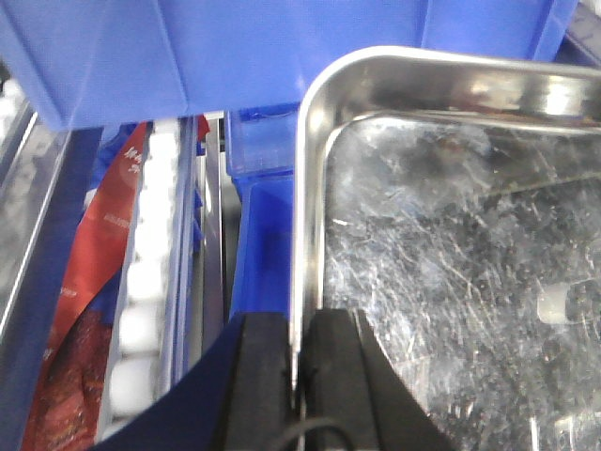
Find out if point x=339, y=339 is farther than 80 mm from the camera
=> yes
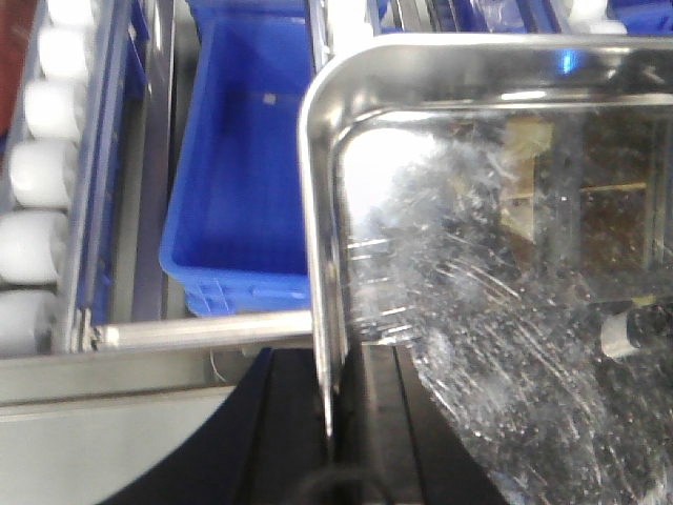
Find out if the silver tray at x=505, y=264 is farther than 370 mm from the camera
=> no
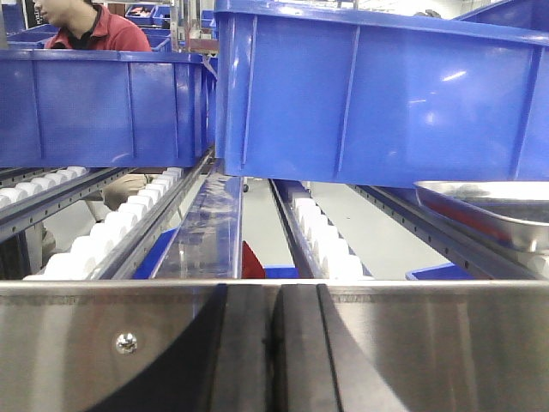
Find out if point x=533, y=110 is farther than 930 mm from the camera
=> no
